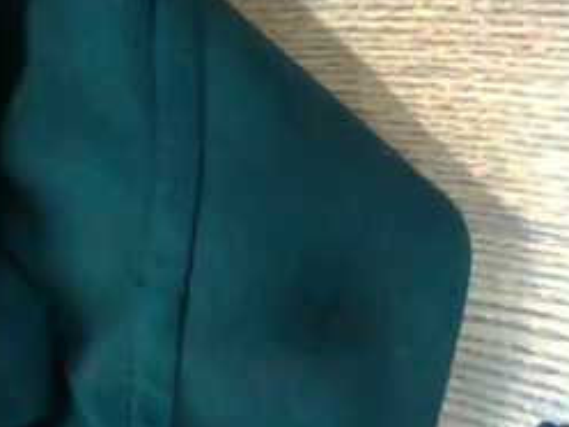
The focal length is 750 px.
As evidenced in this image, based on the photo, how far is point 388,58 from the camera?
0.535ft

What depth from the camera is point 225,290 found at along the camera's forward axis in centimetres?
13.7

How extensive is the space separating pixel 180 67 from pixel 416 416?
81 millimetres

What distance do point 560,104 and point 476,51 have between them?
0.02 meters

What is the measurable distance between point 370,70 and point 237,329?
0.212 ft

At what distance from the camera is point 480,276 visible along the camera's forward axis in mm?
166

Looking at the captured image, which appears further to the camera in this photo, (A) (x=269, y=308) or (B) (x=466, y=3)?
(B) (x=466, y=3)

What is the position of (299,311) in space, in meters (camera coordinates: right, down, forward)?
(0.002, 0.018, 0.140)

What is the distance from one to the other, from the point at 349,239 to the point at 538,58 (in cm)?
5.6

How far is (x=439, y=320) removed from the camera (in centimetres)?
14.9

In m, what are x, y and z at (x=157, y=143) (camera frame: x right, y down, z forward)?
(-0.024, -0.013, 0.136)

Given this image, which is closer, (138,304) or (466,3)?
(138,304)

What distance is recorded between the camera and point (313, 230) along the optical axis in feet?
0.46

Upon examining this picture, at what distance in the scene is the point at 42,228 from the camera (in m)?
0.15

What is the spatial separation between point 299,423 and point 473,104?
0.245 ft

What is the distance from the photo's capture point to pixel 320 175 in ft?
0.46

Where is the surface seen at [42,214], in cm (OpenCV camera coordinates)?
(-4.9, 0.0, 14.5)

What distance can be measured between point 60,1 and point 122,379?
2.96 inches

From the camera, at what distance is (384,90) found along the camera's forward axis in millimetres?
164

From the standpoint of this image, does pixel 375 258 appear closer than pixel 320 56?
Yes

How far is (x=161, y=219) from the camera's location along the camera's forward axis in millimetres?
136
